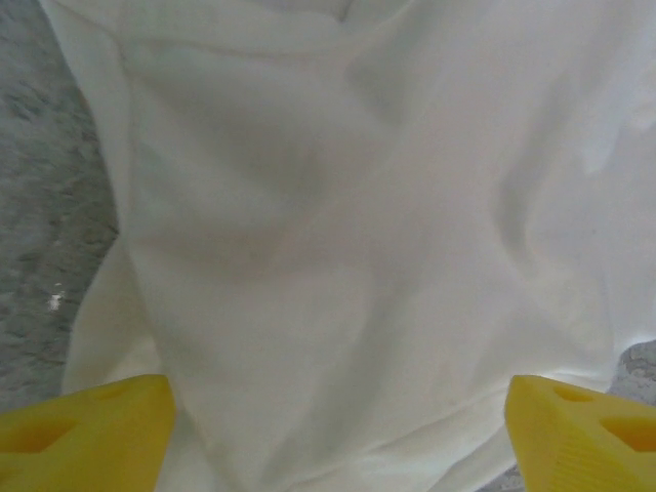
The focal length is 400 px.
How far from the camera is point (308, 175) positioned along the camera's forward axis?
11.2 cm

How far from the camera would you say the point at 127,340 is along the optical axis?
11.1 centimetres

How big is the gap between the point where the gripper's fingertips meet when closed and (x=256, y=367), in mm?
35

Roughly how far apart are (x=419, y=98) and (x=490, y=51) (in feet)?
0.09

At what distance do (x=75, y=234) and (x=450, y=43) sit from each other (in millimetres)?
111

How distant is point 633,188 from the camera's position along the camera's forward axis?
15.9cm

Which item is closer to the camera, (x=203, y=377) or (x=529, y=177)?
(x=203, y=377)

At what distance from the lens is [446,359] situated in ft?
0.47

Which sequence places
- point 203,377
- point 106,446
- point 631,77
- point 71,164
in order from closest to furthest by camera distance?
point 106,446 → point 71,164 → point 203,377 → point 631,77

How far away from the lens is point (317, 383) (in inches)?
5.03

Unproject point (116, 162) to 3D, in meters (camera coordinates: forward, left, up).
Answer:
(0.095, 0.052, 0.020)

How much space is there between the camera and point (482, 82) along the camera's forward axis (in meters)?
0.12

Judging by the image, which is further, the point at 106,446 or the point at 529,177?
the point at 529,177

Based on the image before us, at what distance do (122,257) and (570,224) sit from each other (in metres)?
0.15

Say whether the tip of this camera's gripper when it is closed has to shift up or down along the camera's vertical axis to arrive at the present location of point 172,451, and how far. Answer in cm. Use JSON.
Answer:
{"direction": "down", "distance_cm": 2.5}

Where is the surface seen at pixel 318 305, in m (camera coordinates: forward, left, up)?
(0.127, 0.005, -0.019)

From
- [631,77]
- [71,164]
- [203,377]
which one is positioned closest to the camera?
[71,164]

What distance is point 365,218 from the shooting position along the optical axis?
0.404 feet

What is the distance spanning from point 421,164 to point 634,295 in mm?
137

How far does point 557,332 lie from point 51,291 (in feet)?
0.60

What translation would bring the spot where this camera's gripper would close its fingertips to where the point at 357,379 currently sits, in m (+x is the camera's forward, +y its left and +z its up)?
(0.039, -0.007, -0.009)

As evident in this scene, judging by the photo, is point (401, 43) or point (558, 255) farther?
point (558, 255)

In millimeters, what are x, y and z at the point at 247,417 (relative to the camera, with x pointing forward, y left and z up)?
(118, 25, -50)

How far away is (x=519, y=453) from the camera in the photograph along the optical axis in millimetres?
88

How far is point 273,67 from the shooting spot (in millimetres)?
99

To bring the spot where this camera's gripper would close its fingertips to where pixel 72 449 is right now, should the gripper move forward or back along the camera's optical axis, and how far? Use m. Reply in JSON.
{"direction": "back", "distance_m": 0.032}
